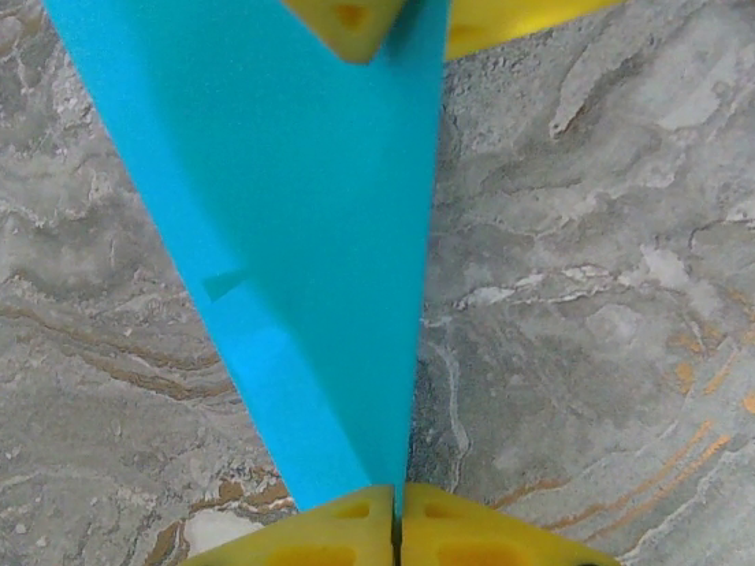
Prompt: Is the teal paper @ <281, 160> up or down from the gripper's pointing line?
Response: You'd move up.

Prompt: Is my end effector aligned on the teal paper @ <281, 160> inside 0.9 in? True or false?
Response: false

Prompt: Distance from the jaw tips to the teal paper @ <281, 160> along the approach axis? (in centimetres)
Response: About 4.7 cm along the axis.

